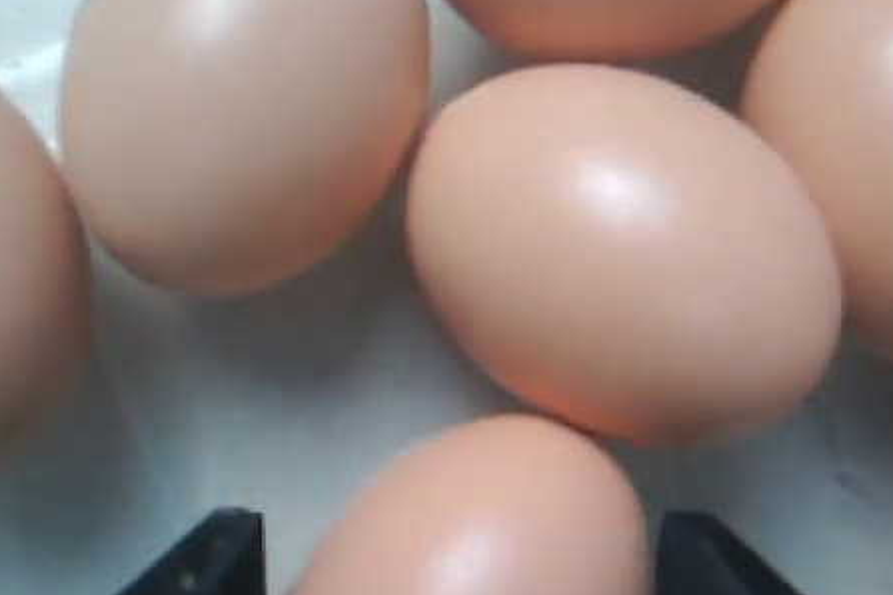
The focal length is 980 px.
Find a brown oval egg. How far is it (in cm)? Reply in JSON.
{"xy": [244, 90], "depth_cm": 10.5}
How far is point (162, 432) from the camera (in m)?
0.144
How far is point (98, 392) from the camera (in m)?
0.144
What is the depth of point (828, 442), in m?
0.152
